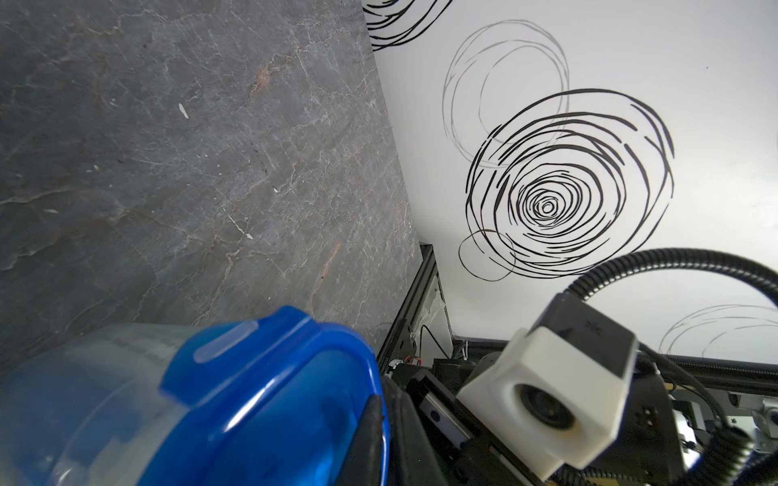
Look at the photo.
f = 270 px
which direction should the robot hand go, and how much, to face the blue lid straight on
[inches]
1.0 inches to the left; 1.3 inches up

